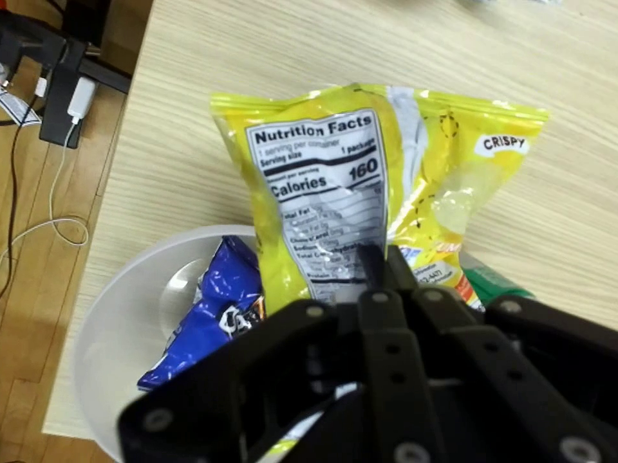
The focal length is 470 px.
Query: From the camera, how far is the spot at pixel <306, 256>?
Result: 0.170 m
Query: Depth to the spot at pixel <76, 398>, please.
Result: 0.307 m
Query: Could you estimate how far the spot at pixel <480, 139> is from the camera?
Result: 0.163 m
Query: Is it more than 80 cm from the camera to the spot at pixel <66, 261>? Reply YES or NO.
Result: YES
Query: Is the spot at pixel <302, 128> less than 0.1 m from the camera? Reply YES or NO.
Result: NO
